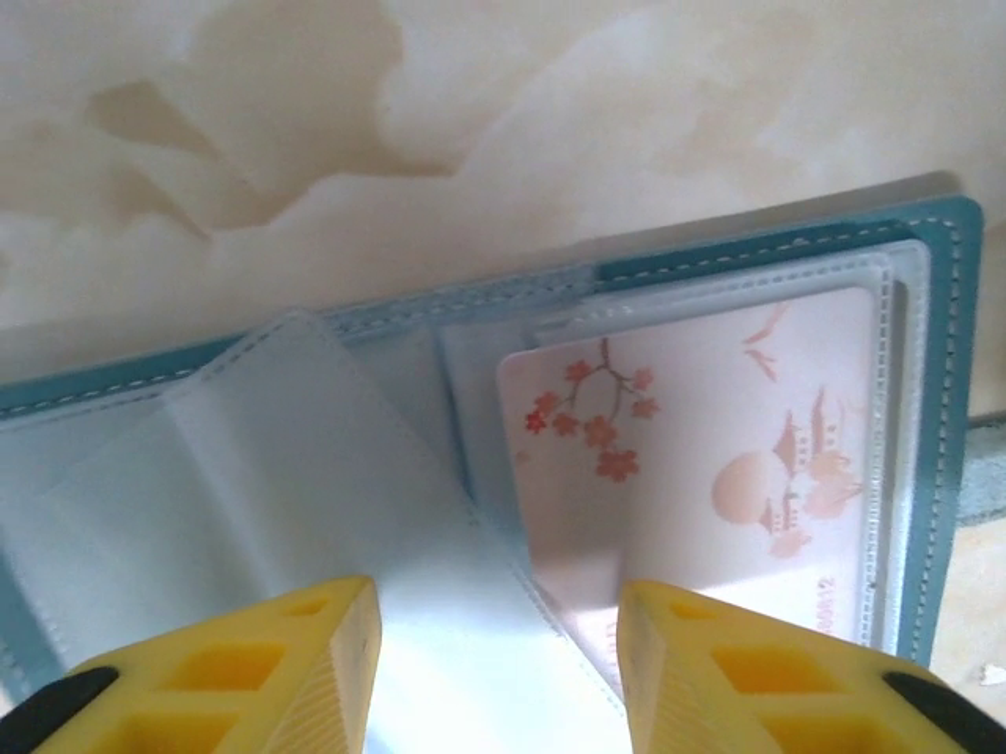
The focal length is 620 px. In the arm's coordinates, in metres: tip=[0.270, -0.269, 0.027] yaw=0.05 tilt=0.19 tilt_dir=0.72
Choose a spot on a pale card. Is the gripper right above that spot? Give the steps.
Pale card: at (708, 456)
Where the gripper would land: (490, 575)
Offset right in the picture ~ 0.034 m
Offset up in the picture ~ 0.021 m
Picture right, in the arm's axes = (cos(yaw), sin(yaw)) = (cos(0.05), sin(0.05)) = (0.999, 0.050)
Picture up, in the arm's axes = (-sin(yaw), cos(yaw)) = (-0.050, 0.999)
Move = offset right * picture right + offset up * picture up = 0.034 * (0.999, 0.050) + 0.021 * (-0.050, 0.999) = (0.033, 0.023) m
Target = tip + move = (0.270, -0.269) + (0.033, 0.023) = (0.303, -0.246) m
Distance to move = sqrt(0.033**2 + 0.023**2) = 0.040 m
Lined up (within 0.02 m)? 0.040 >= 0.02, so no
